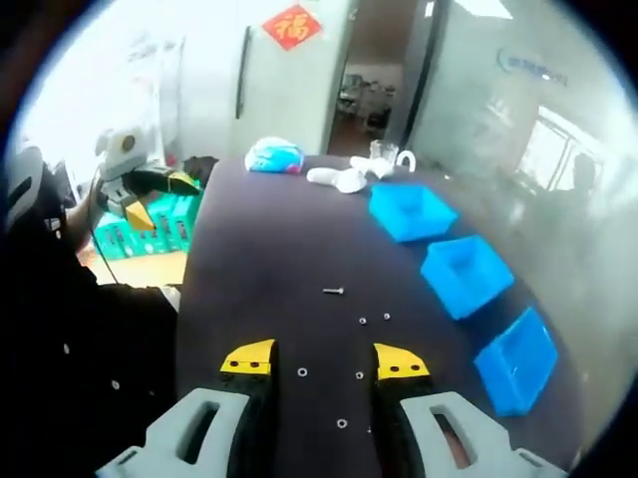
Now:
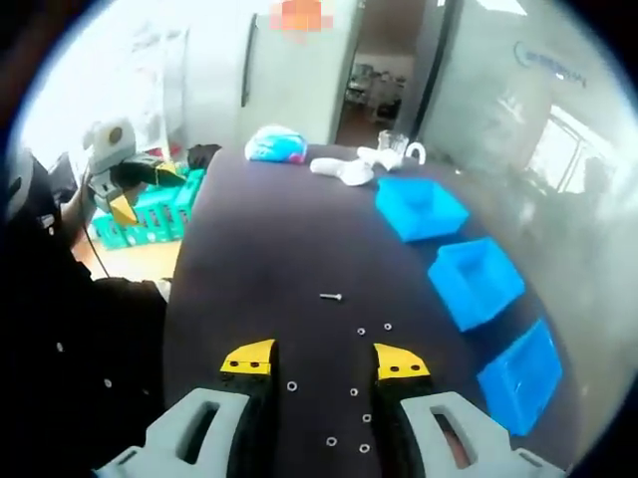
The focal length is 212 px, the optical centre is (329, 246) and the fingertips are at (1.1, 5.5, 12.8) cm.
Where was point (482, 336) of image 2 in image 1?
[475, 323]
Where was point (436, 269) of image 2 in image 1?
[427, 265]
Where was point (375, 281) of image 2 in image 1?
[372, 278]
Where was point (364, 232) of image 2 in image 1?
[359, 235]
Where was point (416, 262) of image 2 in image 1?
[409, 261]
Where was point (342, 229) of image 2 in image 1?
[339, 233]
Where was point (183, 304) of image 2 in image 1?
[194, 306]
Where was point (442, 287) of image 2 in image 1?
[434, 281]
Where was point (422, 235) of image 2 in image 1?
[413, 236]
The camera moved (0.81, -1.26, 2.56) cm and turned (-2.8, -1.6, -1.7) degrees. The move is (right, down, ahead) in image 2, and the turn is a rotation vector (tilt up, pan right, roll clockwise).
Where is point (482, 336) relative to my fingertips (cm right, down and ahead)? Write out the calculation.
In image 1: (475, 323)
Lens distortion: too large to triangulate
Estimated depth ≈ 22.9 cm
Right of the camera ≈ 22.4 cm
Down from the camera ≈ 13.2 cm
From the fingertips = (right, down, depth) - fingertips = (22.4, 13.2, 22.9) - (1.1, 5.5, 12.8) = (21.3, 7.7, 10.1) cm
Between the fingers? no
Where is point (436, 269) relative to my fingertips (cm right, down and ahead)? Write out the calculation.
In image 1: (427, 265)
Lens distortion: too large to triangulate
Estimated depth ≈ 27.7 cm
Right of the camera ≈ 15.3 cm
Down from the camera ≈ 3.4 cm
From the fingertips = (right, down, depth) - fingertips = (15.3, 3.4, 27.7) - (1.1, 5.5, 12.8) = (14.2, -2.1, 14.9) cm
Between the fingers? no
